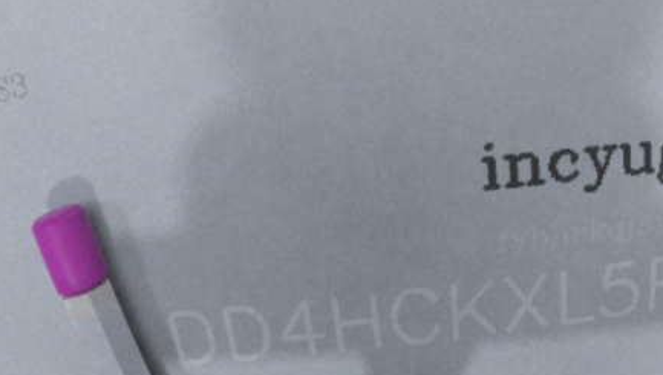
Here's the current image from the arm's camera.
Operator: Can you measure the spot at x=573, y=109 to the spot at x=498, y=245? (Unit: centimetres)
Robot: approx 2.6 centimeters
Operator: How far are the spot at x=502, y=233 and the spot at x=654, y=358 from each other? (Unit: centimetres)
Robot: They're about 4.1 centimeters apart.
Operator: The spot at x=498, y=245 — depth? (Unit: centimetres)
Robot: About 10.5 centimeters from the camera.
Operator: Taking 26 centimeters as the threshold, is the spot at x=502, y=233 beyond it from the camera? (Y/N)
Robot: N
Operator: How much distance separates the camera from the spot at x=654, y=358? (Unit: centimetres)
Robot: Its depth is about 11.0 centimeters.
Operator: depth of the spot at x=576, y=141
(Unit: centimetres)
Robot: About 10.0 centimeters.
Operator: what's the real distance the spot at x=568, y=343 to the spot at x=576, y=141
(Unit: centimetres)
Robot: approx 3.7 centimeters
